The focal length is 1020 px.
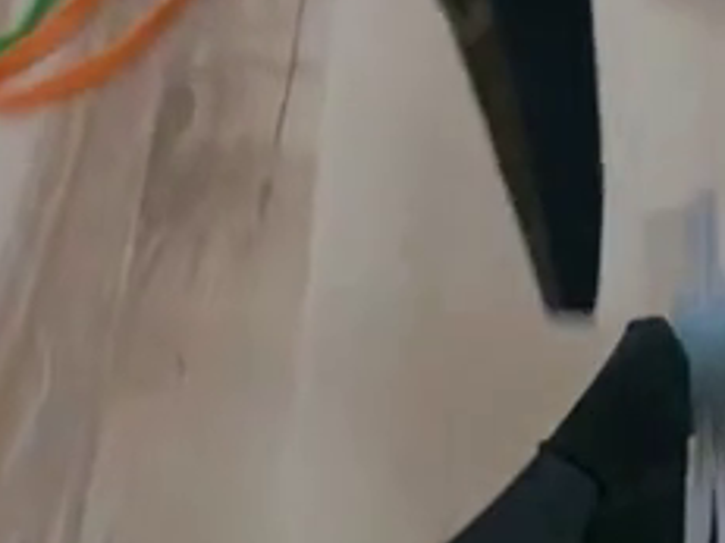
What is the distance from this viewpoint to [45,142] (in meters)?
0.292

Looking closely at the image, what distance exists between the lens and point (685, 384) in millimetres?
85

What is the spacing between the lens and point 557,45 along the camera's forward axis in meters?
0.109

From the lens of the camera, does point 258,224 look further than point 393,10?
No

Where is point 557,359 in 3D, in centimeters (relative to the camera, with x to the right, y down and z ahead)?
(5.1, 2.3, 26.4)

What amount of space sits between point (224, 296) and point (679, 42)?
0.498 feet

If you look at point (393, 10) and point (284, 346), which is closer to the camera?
point (284, 346)

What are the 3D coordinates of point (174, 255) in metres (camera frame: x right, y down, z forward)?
(-0.046, -0.005, 0.279)

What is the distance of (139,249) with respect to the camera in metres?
0.280

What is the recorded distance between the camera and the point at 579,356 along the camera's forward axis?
26.4cm

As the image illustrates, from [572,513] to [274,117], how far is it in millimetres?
237

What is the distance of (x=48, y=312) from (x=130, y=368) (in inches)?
1.00

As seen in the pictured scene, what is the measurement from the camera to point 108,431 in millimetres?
263

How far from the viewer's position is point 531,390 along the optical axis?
0.856ft

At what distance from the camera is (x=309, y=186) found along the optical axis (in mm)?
284

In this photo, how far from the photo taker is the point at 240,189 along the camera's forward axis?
0.934ft

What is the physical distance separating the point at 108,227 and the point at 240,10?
0.073 metres

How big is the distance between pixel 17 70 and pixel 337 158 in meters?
0.089

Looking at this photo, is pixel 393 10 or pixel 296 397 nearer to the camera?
pixel 296 397

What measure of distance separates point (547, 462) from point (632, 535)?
1.2cm

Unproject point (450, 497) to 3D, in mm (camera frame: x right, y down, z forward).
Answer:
(22, 54, 253)
